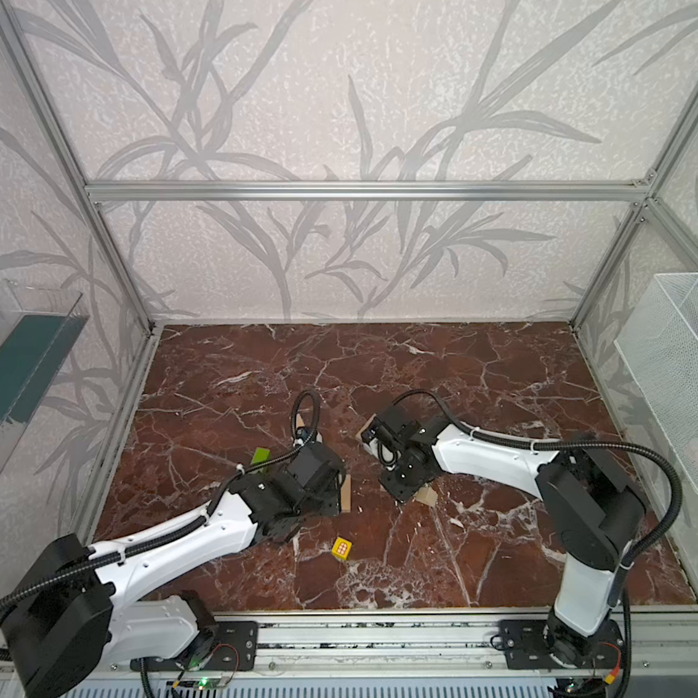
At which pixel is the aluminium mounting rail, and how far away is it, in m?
(279, 647), 0.764 m
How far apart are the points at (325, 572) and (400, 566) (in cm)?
13.8
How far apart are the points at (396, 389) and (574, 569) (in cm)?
58.9
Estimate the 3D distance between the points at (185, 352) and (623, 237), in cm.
109.7
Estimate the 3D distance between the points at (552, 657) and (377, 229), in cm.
89.7
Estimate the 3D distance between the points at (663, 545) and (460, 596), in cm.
41.4
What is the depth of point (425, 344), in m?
1.20
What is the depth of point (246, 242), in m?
1.10
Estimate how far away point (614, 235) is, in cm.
107.7
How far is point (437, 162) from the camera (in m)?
0.95
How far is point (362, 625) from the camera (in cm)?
78.8
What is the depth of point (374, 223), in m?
1.06
